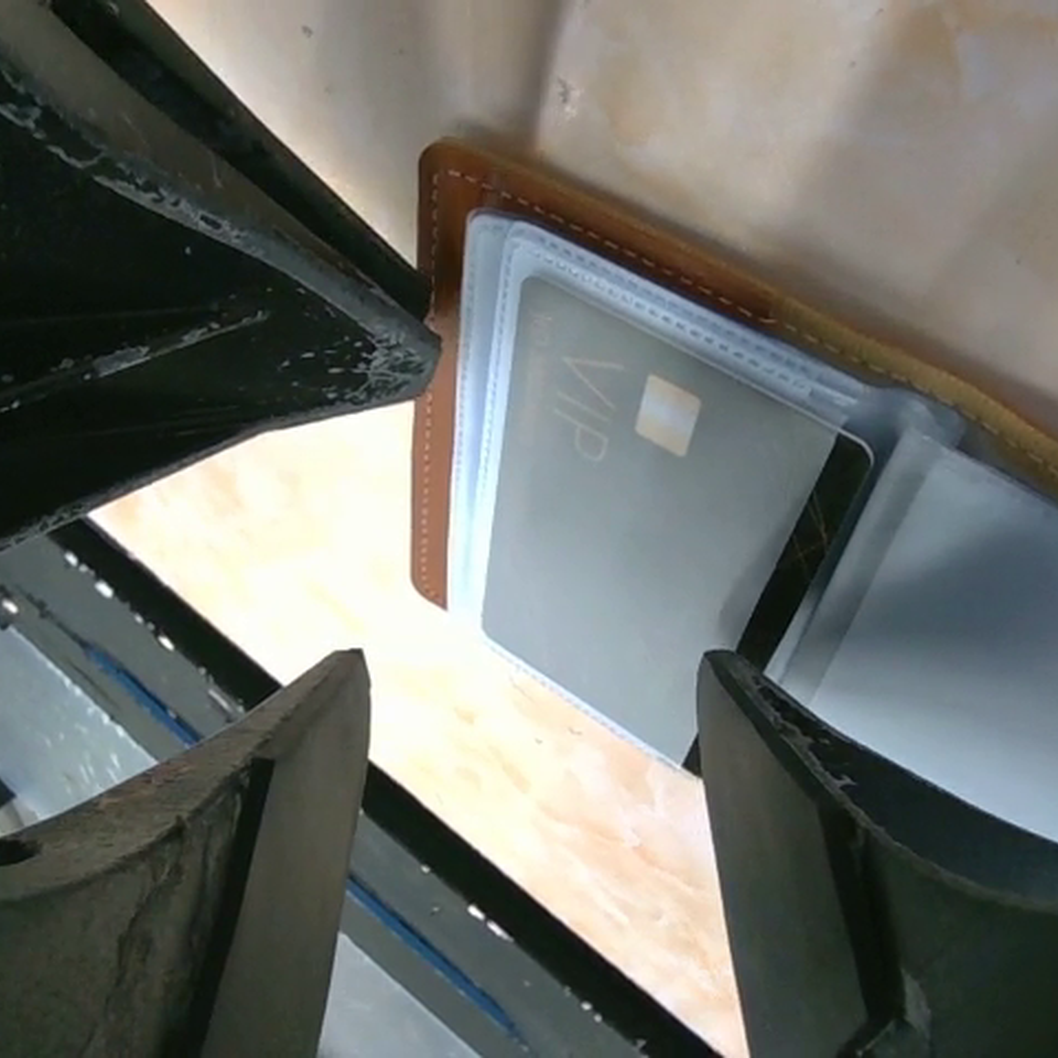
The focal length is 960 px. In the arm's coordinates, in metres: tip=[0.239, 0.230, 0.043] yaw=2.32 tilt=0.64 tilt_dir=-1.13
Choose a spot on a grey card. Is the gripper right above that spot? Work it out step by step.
Grey card: pixel (662, 530)
Going straight down, the gripper lands at: (608, 591)
Error right in the image ≈ 0.009 m
Error up in the image ≈ 0.019 m
Image right, in the arm's axes = (cos(yaw), sin(yaw)) = (cos(2.32), sin(2.32)) = (-0.681, 0.732)
Image up, in the arm's axes = (-sin(yaw), cos(yaw)) = (-0.732, -0.681)
Move = error right × image right + error up × image up = 0.009 × (-0.681, 0.732) + 0.019 × (-0.732, -0.681) = (-0.020, -0.006) m
Goal = tip + move = (0.239, 0.230) + (-0.020, -0.006) = (0.219, 0.224) m
Distance to move = √((-0.020)² + (-0.006)²) = 0.021 m
Lined up (within 0.02 m)? 0.021 ≥ 0.02, so no
